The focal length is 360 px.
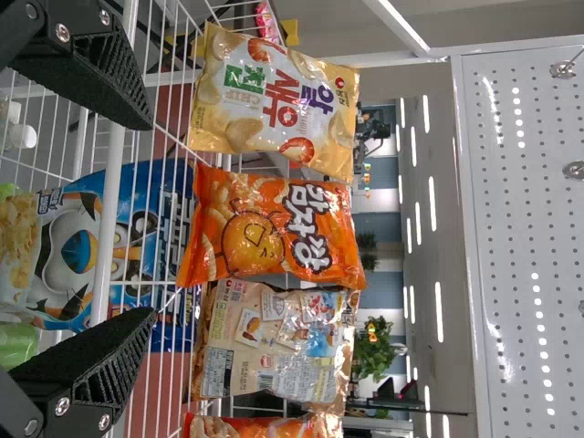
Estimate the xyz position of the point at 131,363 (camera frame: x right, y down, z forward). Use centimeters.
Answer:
(-5.8, 5.2, 12.6)

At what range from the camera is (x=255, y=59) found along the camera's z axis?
46.6 cm

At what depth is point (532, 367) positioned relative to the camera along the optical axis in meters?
0.41

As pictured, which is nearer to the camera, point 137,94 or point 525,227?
point 137,94

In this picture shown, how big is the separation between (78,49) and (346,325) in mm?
414

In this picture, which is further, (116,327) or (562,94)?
(562,94)

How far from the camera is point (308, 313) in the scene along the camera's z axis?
44.1 cm

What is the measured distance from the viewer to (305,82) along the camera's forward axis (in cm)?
48.9

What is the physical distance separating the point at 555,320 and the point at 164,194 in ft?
1.69

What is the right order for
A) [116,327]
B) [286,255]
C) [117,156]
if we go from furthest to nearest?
1. [286,255]
2. [117,156]
3. [116,327]

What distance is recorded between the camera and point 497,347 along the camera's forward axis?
1.386 feet

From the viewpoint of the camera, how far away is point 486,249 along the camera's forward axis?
44.6 centimetres

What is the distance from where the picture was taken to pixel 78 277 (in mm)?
458

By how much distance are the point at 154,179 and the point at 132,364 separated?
0.41 meters

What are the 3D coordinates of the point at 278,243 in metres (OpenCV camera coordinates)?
(-0.021, 0.032, 0.432)

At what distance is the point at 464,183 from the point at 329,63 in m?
0.26

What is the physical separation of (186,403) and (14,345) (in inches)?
8.67

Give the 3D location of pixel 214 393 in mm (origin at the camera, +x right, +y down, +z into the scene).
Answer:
(-97, 211, 426)

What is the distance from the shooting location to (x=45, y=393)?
89mm

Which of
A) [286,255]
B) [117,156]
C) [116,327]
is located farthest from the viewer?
[286,255]

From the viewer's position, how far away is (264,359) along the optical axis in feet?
1.40

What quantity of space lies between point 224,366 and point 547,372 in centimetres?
37.5
